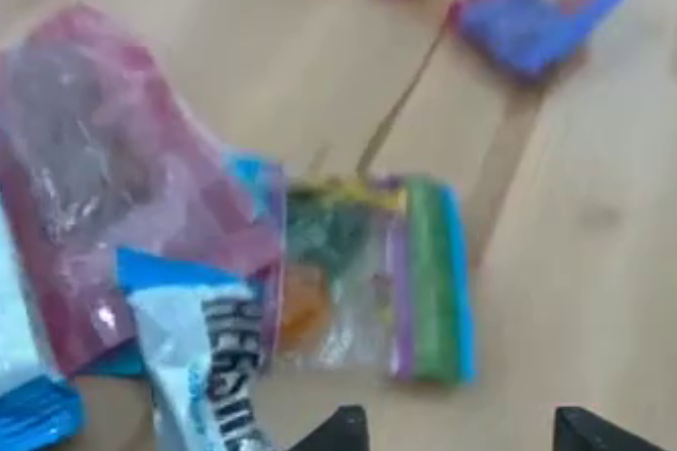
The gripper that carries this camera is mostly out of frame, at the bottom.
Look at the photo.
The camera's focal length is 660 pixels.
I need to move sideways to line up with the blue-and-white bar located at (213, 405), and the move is 4.8 centimeters left.
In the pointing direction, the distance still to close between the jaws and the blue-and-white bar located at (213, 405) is 2.1 centimeters.
